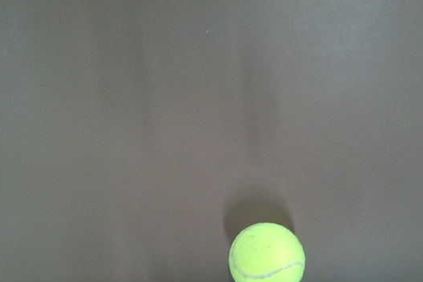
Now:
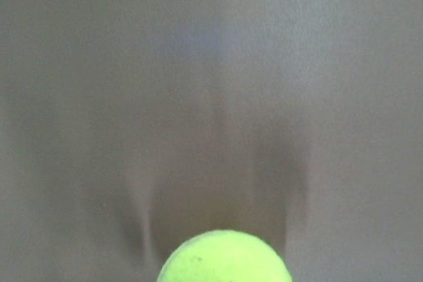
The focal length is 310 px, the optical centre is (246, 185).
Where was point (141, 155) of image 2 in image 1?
[214, 185]
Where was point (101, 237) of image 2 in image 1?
[195, 230]
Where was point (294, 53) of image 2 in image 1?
[293, 123]
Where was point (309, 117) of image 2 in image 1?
[304, 157]
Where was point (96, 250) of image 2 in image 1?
[193, 237]
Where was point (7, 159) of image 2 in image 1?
[148, 192]
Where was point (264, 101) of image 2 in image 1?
[278, 150]
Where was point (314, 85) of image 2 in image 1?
[306, 139]
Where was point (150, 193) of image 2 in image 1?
[220, 205]
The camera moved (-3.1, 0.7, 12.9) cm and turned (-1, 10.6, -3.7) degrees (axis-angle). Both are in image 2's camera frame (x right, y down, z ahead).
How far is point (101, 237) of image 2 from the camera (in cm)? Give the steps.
Match in image 1: (195, 230)
Lens distortion: small
Without the rotation = (195, 230) rotated by (1, -10.6, 3.7) degrees = (131, 221)
Disparity in x = 131 - 101 = 30 px
Pixels from centre = 131 - 246 = -115 px
Depth = (focal length · move right - pixels from centre · move ahead) / disparity = (310 · (-3.1) - (-115) · 12.9) / 30 = (-961 - (-1483.5)) / 30 = 522.5 / 30 = 17.4 cm
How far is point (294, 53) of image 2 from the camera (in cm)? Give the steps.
Match in image 1: (293, 123)
Lens distortion: small
Without the rotation = (293, 123) rotated by (1, -10.6, 3.7) degrees = (239, 119)
Disparity in y = 119 - 53 = 66 px
Pixels from centre = 119 - 185 = -66 px
Depth = (focal length · move down - pixels from centre · move ahead) / disparity = (310 · 0.7 - (-66) · 12.9) / 66 = (217 - (-851.4)) / 66 = 1068.4 / 66 = 16.2 cm
